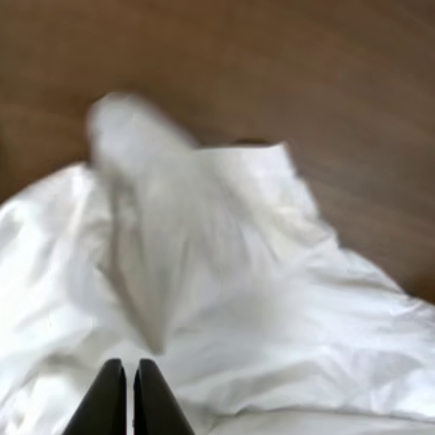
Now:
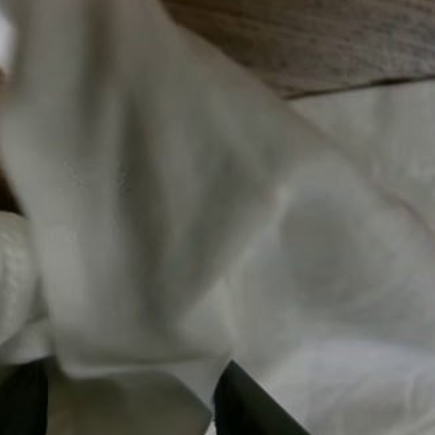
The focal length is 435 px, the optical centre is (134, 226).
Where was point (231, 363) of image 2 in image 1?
on the gripper
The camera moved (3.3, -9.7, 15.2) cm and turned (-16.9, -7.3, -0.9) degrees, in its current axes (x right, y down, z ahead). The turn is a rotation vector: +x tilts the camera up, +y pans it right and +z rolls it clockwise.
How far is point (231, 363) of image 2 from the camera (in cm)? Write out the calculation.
In image 1: it moves with the camera, so can't triangulate
Estimated depth ≈ 8.9 cm
